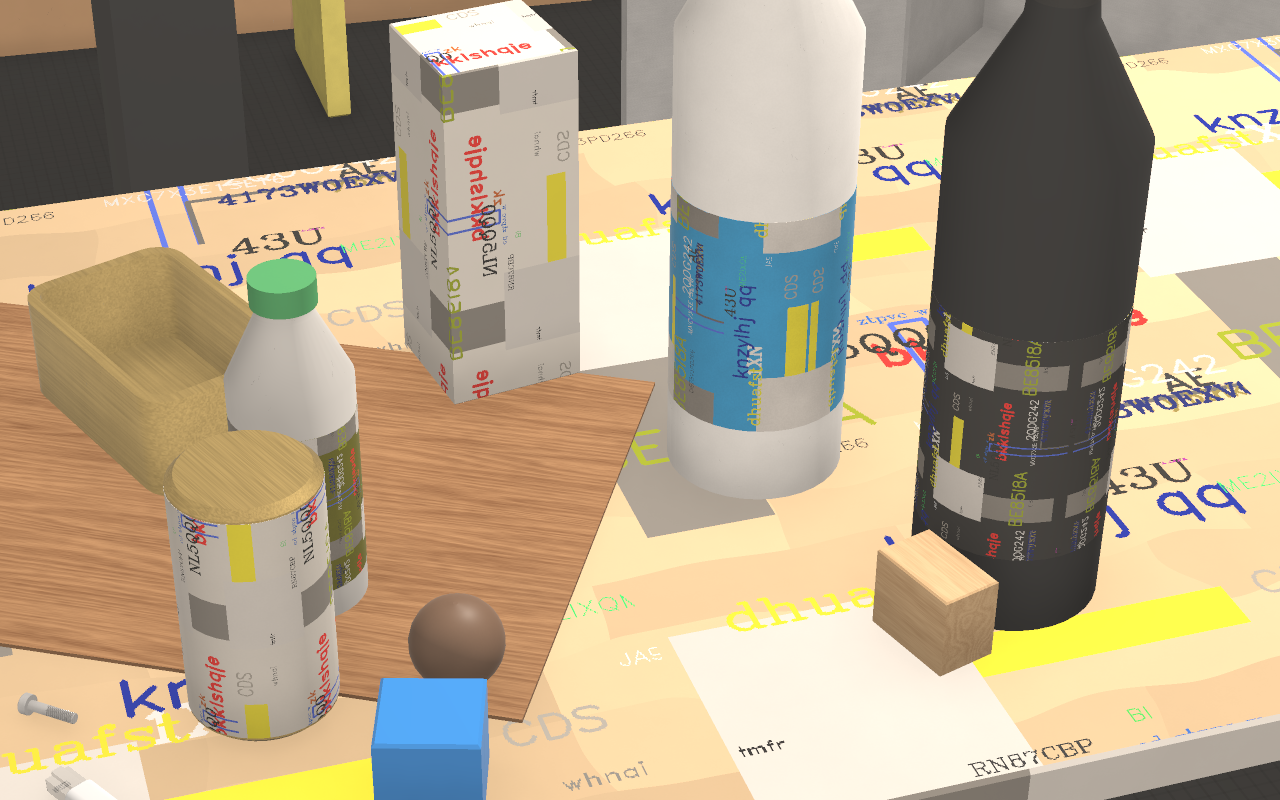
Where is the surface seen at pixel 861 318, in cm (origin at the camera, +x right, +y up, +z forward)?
(12.2, 4.5, 137.2)

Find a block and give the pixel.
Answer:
(935, 602)

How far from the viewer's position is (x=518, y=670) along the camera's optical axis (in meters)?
1.109

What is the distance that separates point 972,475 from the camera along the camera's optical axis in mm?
1101

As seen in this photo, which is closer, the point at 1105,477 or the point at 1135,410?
the point at 1105,477

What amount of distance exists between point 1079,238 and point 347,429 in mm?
329

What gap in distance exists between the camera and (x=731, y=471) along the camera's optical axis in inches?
47.98

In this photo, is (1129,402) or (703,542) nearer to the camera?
(703,542)

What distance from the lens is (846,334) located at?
3.978 feet

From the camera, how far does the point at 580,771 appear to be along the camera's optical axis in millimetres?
1055

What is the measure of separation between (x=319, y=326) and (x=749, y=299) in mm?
209

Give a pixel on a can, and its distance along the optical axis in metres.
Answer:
(253,583), 1.017 metres

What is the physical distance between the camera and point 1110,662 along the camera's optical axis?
112.0 centimetres

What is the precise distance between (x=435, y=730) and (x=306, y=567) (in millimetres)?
87

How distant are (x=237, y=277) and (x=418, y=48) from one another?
0.807 feet

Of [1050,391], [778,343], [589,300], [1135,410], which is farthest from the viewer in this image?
[589,300]

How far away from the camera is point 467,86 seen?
3.933 feet

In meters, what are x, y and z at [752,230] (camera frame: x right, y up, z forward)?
(0.052, 0.078, 1.144)

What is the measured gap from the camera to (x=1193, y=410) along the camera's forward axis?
4.253 ft
